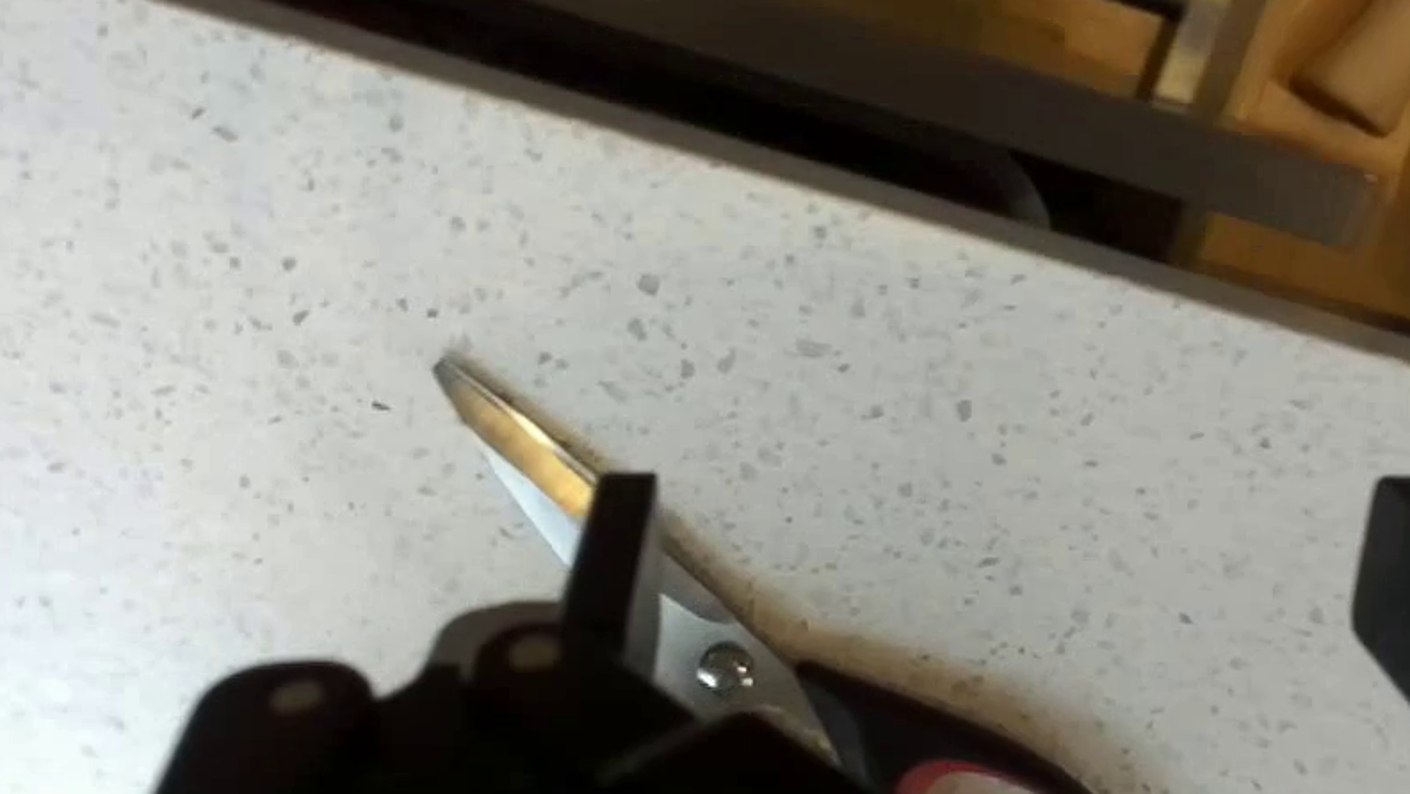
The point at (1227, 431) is 0 cm above the counter.
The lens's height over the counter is 26 cm.
